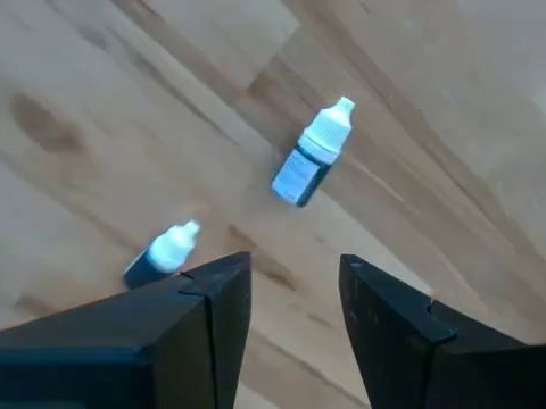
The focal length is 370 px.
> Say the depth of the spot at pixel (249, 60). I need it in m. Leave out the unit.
0.148
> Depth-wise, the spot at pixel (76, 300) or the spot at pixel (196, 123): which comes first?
spot at pixel (196, 123)
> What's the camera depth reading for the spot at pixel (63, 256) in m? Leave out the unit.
0.195
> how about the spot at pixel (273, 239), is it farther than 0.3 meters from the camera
no
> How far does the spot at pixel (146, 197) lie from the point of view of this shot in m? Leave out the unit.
0.177
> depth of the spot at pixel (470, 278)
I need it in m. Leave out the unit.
0.192
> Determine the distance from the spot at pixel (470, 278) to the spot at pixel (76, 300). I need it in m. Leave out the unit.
0.215
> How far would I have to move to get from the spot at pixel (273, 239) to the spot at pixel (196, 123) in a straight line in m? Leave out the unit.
0.067
